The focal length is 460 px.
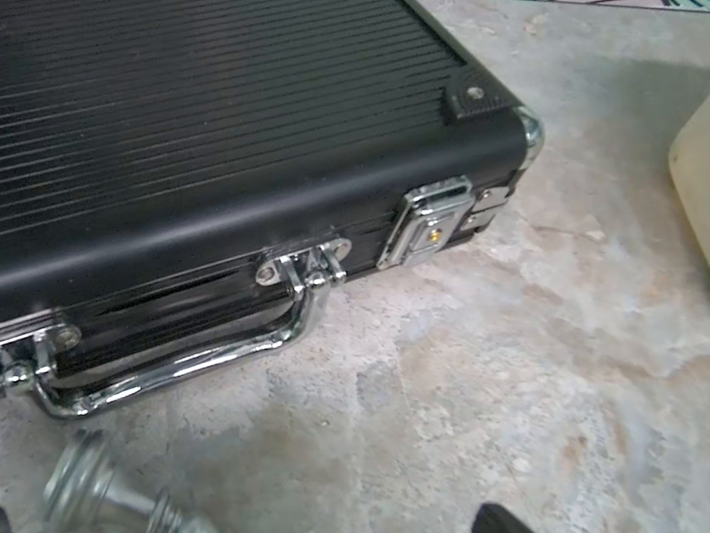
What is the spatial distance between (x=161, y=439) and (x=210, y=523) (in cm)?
3.2

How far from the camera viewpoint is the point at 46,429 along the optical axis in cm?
14.3

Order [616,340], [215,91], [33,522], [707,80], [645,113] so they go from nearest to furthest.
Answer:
[33,522], [215,91], [616,340], [645,113], [707,80]

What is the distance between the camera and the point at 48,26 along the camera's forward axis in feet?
0.552

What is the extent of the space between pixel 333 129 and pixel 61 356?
0.117 m

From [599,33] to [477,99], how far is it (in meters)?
0.243

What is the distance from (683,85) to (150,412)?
368 millimetres

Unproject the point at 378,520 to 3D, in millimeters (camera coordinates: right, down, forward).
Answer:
(6, 79, 161)

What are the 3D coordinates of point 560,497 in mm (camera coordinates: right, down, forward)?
(67, 75, 182)

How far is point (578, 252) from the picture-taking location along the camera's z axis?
24.9cm

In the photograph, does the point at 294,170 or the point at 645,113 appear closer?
the point at 294,170

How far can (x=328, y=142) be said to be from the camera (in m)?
0.162

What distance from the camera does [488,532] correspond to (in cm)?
9.8

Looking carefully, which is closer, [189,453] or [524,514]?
[189,453]

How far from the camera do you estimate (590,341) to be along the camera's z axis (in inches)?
8.73

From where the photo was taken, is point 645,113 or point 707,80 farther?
point 707,80

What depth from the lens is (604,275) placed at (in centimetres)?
24.4

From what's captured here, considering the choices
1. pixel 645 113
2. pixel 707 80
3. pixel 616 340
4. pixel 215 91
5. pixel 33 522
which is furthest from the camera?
pixel 707 80

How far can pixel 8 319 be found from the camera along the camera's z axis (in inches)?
4.32

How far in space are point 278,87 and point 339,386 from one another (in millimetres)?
110

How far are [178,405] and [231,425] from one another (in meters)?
0.021

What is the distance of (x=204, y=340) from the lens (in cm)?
16.1

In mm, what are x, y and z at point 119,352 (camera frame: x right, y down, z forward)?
(-79, 27, 140)
